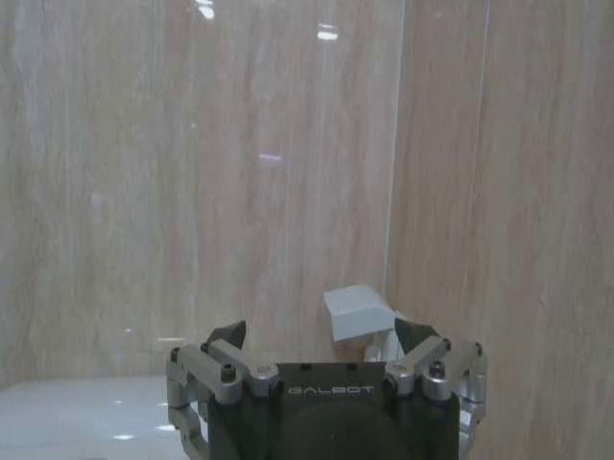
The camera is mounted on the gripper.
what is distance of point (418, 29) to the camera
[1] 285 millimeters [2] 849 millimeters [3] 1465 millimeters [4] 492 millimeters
4
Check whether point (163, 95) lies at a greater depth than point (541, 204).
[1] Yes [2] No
1
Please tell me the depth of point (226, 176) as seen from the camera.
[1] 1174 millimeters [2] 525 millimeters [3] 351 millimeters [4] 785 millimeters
2
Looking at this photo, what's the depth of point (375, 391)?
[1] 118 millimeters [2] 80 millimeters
1
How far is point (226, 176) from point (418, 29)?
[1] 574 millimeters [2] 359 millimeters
2
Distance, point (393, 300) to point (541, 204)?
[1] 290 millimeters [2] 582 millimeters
1
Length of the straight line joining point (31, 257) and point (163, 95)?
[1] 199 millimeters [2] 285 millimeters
2
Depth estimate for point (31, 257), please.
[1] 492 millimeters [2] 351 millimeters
1
